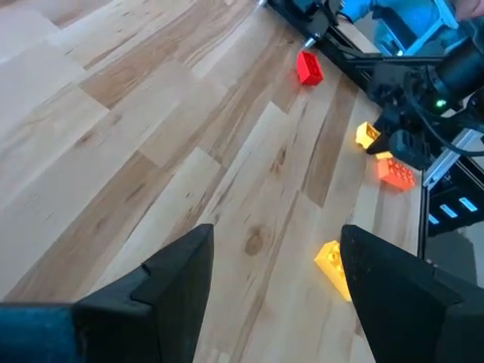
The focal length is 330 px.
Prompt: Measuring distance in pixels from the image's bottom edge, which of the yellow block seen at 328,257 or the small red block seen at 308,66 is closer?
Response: The yellow block.

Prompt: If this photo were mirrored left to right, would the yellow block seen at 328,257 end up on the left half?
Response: Yes.

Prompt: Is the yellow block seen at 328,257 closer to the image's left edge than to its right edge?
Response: No.

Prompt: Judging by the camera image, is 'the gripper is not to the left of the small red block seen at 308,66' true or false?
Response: False.

